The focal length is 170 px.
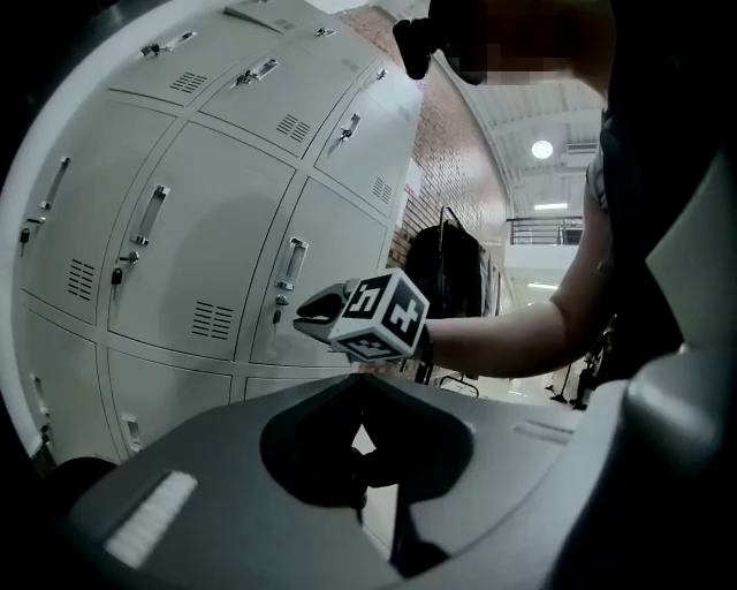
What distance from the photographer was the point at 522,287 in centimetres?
374.6

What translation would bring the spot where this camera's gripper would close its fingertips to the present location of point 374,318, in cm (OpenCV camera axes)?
(-0.3, -3.3, 3.0)

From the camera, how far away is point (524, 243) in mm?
3592

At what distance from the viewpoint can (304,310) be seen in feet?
0.884

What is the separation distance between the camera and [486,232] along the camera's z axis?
8.903 ft

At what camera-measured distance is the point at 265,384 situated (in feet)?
1.011

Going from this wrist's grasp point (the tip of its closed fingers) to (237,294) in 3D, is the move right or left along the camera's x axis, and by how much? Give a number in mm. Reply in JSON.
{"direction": "left", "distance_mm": 245}

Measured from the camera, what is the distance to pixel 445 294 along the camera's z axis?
1.001m

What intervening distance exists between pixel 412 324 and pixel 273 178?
1.215ft

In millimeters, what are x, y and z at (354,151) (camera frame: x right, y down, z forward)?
(-40, -385, 392)

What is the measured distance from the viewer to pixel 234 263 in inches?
10.33

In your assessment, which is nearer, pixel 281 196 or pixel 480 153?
pixel 281 196

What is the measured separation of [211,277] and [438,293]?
1.007 meters

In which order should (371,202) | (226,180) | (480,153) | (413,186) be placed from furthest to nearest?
1. (480,153)
2. (413,186)
3. (371,202)
4. (226,180)

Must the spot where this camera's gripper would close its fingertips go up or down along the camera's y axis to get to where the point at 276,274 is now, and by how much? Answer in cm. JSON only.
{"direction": "up", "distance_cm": 9.1}

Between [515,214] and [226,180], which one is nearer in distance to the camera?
[226,180]

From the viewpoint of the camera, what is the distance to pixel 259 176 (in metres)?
0.267

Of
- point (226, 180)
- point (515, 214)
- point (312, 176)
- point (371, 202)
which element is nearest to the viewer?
point (226, 180)

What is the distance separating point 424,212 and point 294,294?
142.2cm

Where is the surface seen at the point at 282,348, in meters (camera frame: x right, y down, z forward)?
(-0.180, 0.114, 0.332)

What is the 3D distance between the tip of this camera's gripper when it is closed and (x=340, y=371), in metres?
0.364

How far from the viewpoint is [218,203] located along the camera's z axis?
0.753ft

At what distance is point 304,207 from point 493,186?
4.606 meters

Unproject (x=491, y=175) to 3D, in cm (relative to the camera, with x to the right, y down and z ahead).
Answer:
(275.9, -267.6, 299.8)

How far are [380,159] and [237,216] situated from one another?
0.432m

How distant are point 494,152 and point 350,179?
5200 millimetres

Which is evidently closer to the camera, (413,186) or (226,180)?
(226,180)
